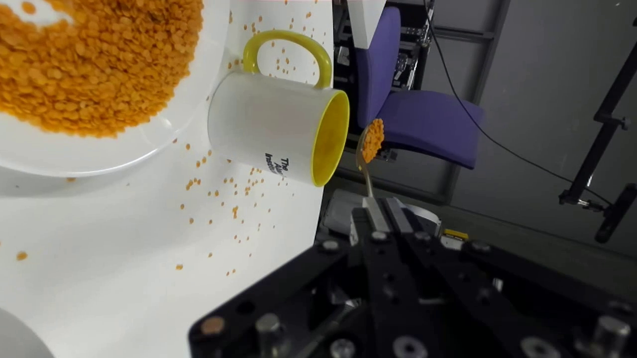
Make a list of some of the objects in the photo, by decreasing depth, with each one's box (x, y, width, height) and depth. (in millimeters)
purple office chair: [356, 7, 127, 162], 1513 mm
white and yellow mug: [208, 30, 141, 156], 248 mm
orange lentil: [0, 0, 203, 137], 171 mm
white plate: [0, 0, 229, 177], 146 mm

